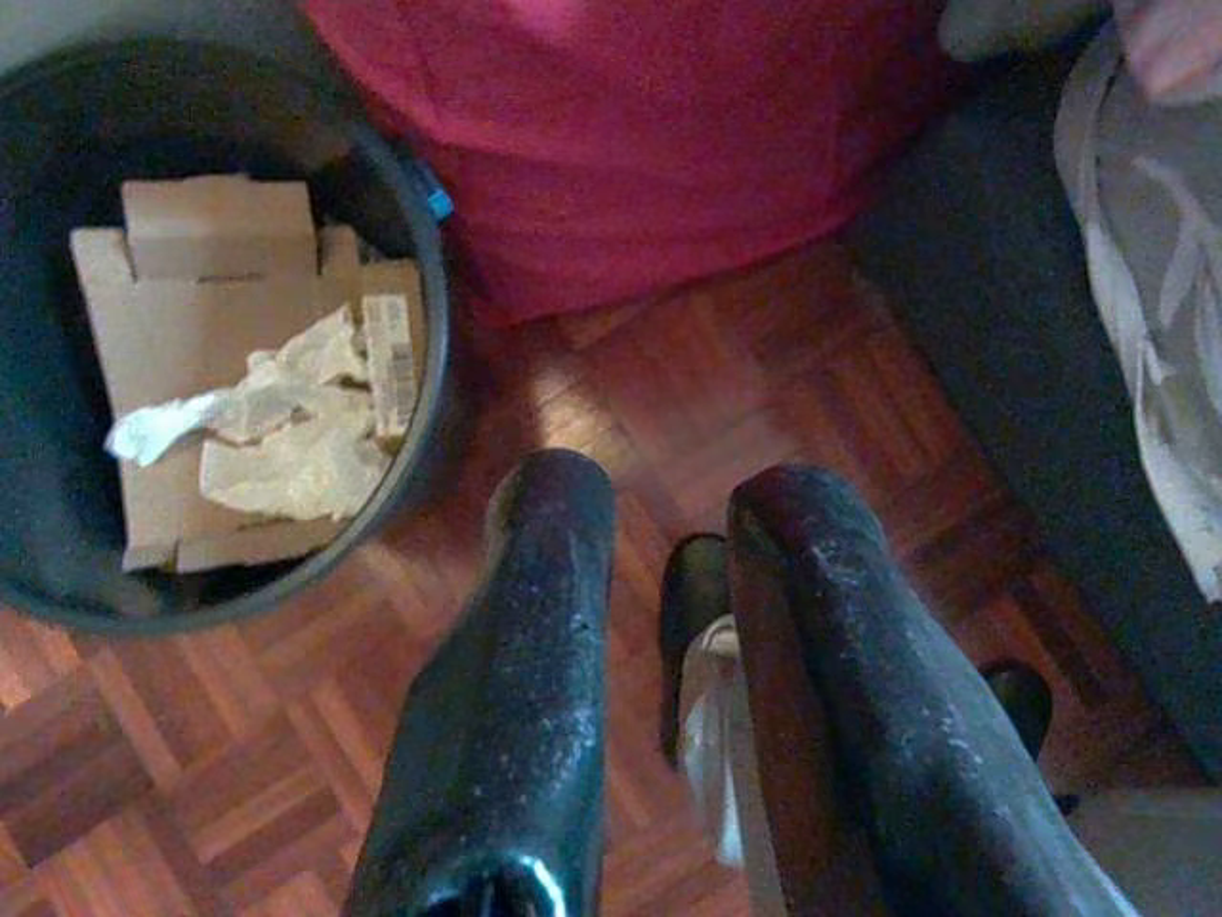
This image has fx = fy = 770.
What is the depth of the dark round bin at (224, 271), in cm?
39.8
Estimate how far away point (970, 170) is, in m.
0.46
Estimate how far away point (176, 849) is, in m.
0.64
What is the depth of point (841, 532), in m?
0.08
